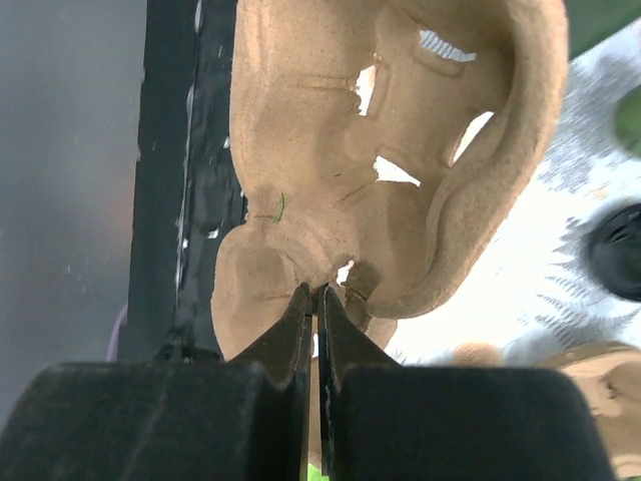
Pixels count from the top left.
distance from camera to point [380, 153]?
Around 5.9 inches.
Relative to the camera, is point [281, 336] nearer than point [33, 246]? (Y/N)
Y.
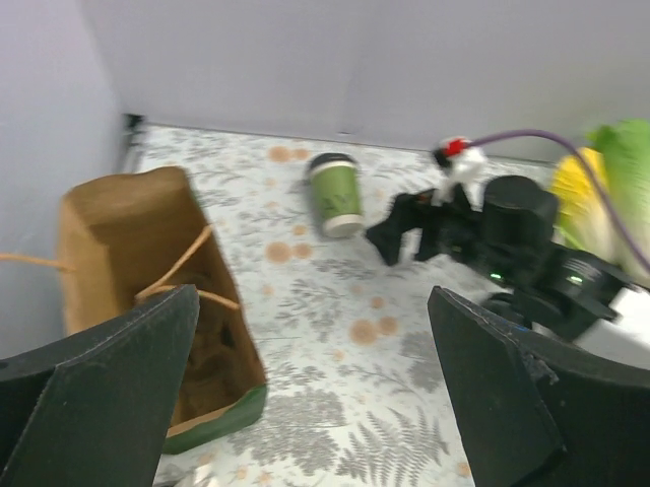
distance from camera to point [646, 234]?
Around 23.2 inches.
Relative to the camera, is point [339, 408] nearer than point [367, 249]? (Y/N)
Y.
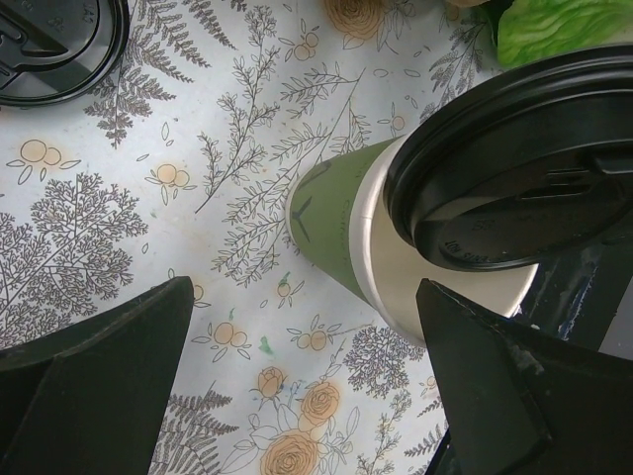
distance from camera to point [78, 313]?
Around 7.7 inches.
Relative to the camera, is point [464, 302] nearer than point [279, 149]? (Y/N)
Y.
